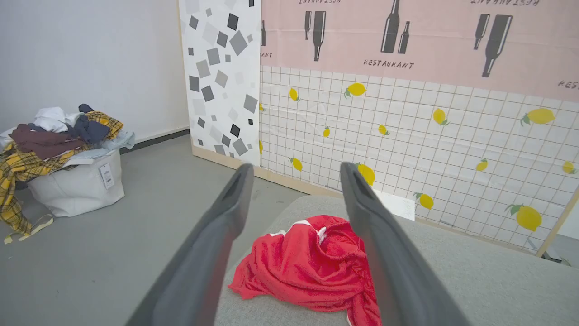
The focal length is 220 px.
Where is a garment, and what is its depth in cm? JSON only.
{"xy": [304, 267], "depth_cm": 29.4}
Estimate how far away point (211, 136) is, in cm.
136.7
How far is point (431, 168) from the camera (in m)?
0.85
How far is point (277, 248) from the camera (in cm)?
33.3
